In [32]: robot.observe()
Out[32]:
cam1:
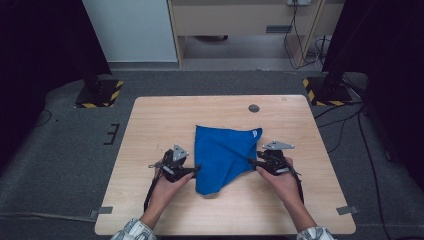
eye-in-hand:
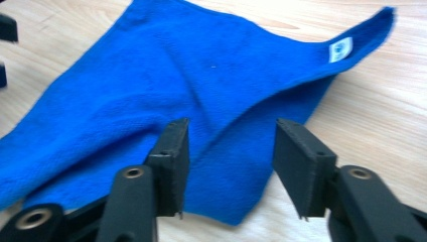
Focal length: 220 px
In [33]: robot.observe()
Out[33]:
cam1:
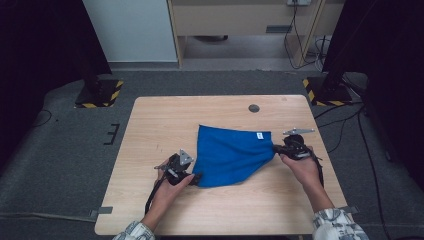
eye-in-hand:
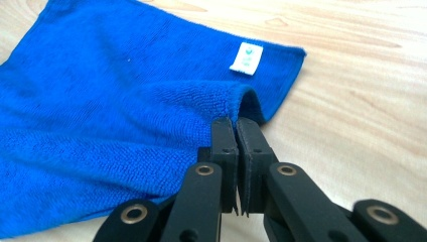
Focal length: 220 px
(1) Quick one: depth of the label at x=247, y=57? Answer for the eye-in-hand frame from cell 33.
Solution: 0.188 m.
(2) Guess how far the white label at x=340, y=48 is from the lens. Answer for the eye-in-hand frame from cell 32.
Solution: 0.183 m.
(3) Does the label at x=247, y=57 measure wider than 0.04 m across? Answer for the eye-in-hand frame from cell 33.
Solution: No.
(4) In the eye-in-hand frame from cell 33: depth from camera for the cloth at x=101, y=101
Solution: 0.196 m.
